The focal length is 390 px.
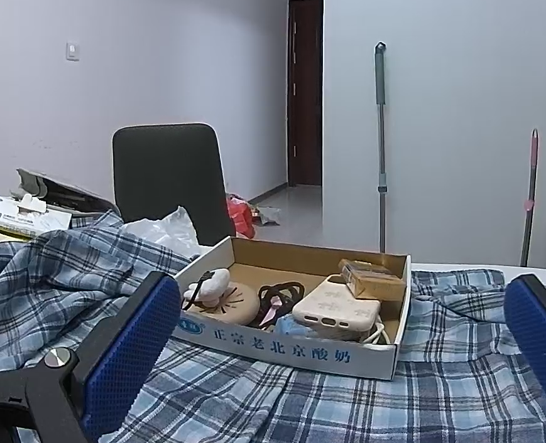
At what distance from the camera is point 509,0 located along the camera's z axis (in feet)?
3.412

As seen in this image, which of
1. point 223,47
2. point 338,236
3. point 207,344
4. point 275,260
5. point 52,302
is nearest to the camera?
point 207,344

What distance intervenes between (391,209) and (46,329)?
4.326 ft

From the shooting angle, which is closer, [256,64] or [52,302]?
[52,302]

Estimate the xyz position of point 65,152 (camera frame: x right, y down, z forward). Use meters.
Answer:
(-1.084, -0.310, 1.769)

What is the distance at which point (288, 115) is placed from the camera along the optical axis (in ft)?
14.105

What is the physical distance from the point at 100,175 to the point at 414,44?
173.2 centimetres

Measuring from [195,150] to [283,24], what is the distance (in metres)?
3.368

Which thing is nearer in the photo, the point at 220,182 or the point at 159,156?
the point at 159,156

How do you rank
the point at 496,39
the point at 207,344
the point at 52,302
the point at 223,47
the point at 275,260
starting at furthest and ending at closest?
the point at 223,47
the point at 496,39
the point at 275,260
the point at 52,302
the point at 207,344

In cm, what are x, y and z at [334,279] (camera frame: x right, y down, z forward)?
(7.1, 7.0, 45.2)

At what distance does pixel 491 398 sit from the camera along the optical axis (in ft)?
0.821

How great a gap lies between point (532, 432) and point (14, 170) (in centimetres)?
192.9

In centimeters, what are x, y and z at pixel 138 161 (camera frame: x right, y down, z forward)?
(-42.6, -17.4, 115.3)

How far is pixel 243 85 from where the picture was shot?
3359mm

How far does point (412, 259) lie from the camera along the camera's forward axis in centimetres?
146.1

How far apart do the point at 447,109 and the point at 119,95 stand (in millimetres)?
1764

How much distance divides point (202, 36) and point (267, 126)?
1.378m

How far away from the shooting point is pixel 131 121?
217.4cm

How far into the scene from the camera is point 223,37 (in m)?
2.934

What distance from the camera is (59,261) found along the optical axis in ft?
1.401

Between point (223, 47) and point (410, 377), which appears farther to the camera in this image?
point (223, 47)

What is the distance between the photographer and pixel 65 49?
1620 millimetres
